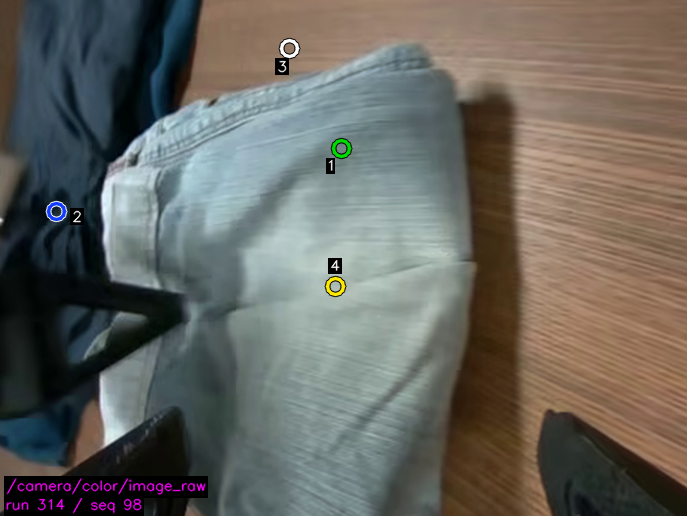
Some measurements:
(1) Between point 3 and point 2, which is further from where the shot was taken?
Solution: Point 2
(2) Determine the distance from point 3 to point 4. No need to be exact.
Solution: About 184 millimetres
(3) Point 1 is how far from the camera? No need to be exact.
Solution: About 204 millimetres
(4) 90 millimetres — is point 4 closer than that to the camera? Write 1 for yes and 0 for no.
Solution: 0
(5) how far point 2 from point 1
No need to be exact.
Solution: About 350 millimetres
